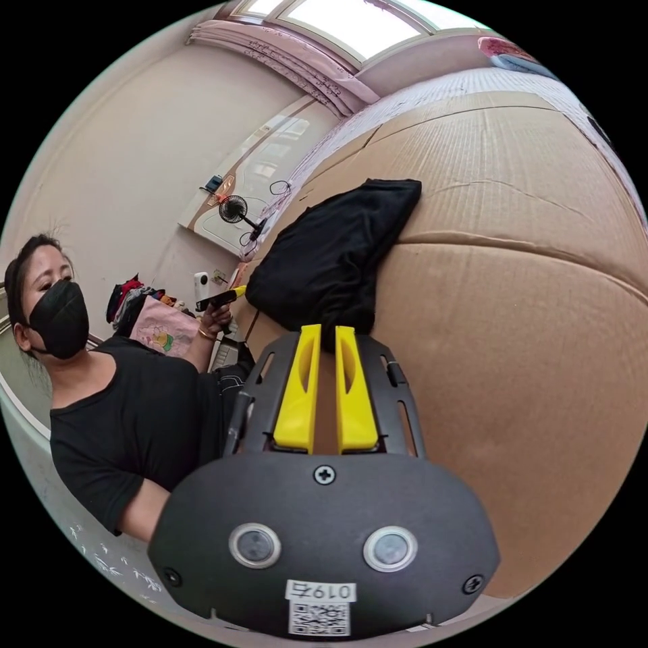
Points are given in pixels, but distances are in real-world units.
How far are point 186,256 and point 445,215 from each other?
2414 millimetres

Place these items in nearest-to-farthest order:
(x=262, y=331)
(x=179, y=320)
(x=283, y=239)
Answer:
1. (x=262, y=331)
2. (x=283, y=239)
3. (x=179, y=320)

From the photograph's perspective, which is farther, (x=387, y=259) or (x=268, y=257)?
(x=268, y=257)

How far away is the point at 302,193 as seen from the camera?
1.09 m

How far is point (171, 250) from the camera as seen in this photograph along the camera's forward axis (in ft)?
5.27

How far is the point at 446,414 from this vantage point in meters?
0.16

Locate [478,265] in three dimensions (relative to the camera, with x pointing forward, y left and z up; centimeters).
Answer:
(17.6, -18.0, 7.7)

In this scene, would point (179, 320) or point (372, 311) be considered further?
point (179, 320)

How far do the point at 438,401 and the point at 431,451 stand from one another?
5.2 centimetres

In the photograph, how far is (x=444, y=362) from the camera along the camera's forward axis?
177 mm

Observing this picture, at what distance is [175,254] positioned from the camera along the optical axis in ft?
5.40

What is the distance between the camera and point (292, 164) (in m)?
1.81

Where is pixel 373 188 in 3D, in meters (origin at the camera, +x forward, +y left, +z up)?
(0.374, -0.112, 0.338)

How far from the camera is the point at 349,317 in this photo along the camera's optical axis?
0.26m

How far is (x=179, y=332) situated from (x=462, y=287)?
191.8cm

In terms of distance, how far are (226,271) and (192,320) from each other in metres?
0.83

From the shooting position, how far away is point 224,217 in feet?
4.54

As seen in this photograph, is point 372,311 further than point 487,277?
Yes

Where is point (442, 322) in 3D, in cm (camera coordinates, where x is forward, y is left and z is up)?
(19.3, -13.1, 0.8)

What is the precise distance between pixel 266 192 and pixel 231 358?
184.0 cm

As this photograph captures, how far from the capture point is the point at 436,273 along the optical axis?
0.22 meters

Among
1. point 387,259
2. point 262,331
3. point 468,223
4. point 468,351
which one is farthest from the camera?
point 262,331

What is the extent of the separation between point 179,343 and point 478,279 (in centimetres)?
195.7
